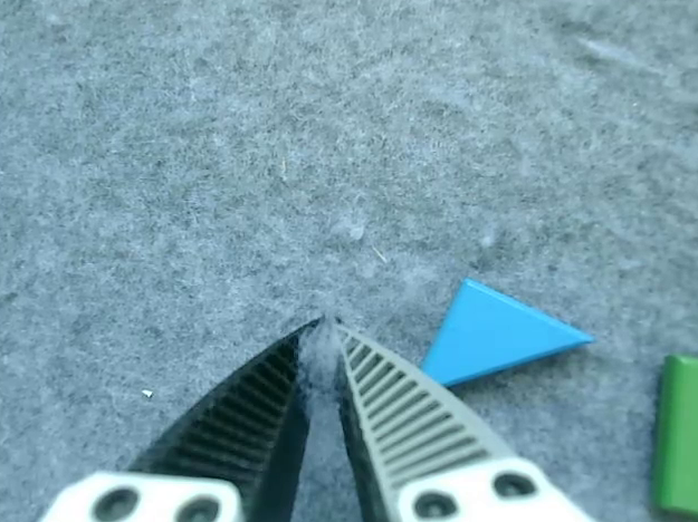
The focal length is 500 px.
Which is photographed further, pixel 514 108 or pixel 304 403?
pixel 514 108

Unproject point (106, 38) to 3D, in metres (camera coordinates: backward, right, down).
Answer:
(-0.176, -0.084, -0.078)

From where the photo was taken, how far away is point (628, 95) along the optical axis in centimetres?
13.7

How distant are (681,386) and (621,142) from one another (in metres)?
0.064

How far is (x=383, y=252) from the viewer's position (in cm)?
14.4

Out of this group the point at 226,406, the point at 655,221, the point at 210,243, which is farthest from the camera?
the point at 210,243

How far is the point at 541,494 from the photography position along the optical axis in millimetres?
72

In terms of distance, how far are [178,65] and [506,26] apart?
4.13 inches

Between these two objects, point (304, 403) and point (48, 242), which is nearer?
point (304, 403)

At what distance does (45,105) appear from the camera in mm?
177

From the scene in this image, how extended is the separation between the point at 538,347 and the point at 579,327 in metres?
0.016

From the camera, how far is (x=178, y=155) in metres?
0.163

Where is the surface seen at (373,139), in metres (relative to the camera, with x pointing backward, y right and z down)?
(-0.150, 0.007, -0.036)

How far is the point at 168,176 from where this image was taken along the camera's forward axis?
163 mm

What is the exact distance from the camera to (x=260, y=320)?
0.486 feet

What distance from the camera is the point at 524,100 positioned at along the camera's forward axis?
14.3cm

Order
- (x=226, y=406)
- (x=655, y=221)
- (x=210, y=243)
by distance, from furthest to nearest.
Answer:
1. (x=210, y=243)
2. (x=655, y=221)
3. (x=226, y=406)

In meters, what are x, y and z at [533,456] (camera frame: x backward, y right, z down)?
(-0.128, 0.046, 0.049)

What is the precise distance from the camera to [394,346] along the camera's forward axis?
13.9 cm

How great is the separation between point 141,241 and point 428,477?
0.392ft

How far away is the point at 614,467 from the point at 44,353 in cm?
16.7

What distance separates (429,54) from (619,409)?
11.1 centimetres
